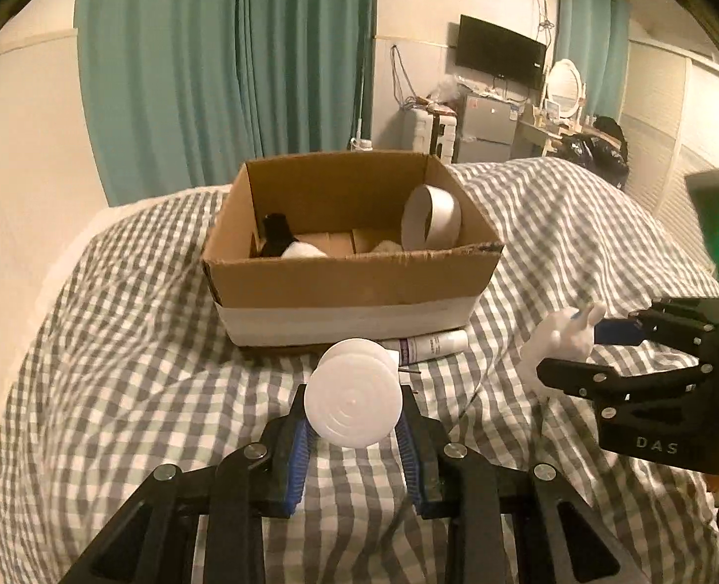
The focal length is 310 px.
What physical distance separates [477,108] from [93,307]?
208.9 centimetres

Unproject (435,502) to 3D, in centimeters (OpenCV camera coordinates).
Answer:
(2.0, 5.3, 6.2)

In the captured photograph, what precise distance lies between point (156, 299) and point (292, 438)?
0.284 m

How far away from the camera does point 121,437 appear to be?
0.442 ft

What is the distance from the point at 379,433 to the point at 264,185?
31.6 cm

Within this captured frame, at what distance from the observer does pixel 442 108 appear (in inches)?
64.87

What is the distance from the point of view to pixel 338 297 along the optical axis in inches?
8.42

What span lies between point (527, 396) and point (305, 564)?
0.221 m

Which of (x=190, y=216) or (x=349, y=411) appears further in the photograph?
(x=190, y=216)

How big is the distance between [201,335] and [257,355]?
2.25 inches

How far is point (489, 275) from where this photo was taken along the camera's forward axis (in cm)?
22.7

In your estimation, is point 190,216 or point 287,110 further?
point 287,110

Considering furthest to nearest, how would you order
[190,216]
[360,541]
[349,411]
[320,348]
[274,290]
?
1. [190,216]
2. [320,348]
3. [274,290]
4. [360,541]
5. [349,411]

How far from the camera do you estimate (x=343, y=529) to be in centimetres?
12.7

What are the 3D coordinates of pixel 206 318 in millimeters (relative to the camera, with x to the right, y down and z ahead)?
(-147, 24, 267)

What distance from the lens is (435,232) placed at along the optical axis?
0.270 m

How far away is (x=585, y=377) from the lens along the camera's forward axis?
0.407 ft

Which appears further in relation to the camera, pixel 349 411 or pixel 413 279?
pixel 413 279

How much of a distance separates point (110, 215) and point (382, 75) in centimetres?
196.8

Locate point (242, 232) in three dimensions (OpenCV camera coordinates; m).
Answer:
(-0.117, -0.061, 0.289)

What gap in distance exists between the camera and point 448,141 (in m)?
1.710

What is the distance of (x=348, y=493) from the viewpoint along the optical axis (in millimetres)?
157

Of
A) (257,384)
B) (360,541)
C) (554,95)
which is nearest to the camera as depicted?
(360,541)
